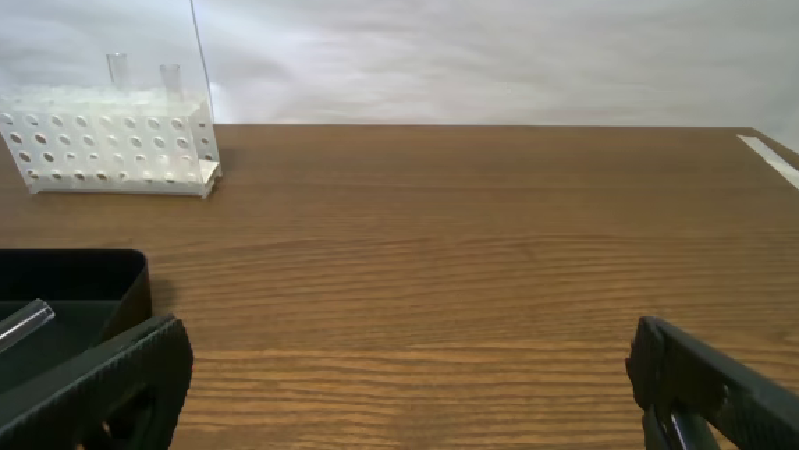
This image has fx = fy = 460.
- the pale rack seen at column 96, row 141, width
Give it in cm.
- 10 centimeters.
- Of the test tube seen at column 22, row 323 and the pale rack seen at column 96, row 141, which one is farther from the camera?
- The pale rack.
